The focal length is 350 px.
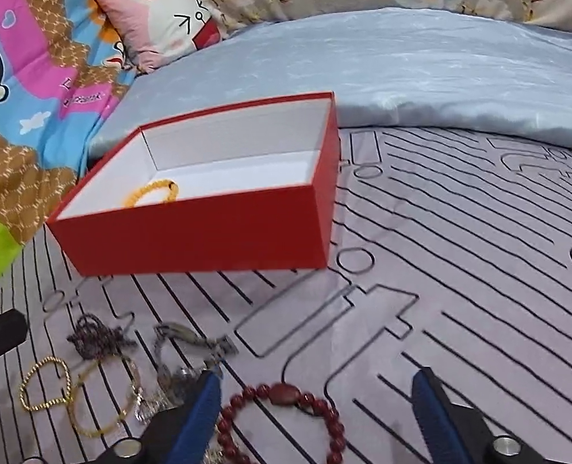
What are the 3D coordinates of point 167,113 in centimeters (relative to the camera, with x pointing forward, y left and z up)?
(49.0, 17.6, 18.0)

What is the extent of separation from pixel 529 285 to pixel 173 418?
21.6 cm

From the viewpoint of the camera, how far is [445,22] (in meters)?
0.81

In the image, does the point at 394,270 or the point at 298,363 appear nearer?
the point at 298,363

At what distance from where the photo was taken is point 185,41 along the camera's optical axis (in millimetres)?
913

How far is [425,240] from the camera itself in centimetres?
23.8

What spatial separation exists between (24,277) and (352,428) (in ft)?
1.20

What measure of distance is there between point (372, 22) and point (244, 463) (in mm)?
1043

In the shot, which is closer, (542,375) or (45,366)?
(542,375)

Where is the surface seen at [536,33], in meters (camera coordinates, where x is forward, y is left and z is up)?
(0.761, -0.722, 0.651)

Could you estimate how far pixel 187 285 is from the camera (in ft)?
0.82

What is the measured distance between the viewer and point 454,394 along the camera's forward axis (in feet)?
0.49

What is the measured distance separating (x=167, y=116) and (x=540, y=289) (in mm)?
488

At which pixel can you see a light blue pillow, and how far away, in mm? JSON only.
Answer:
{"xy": [429, 74], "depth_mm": 451}

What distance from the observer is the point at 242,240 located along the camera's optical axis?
230 millimetres

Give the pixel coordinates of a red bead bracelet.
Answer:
[280, 439]

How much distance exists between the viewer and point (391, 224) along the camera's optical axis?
25.9cm

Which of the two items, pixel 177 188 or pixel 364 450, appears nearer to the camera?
pixel 364 450

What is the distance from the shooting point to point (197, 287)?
24.5cm
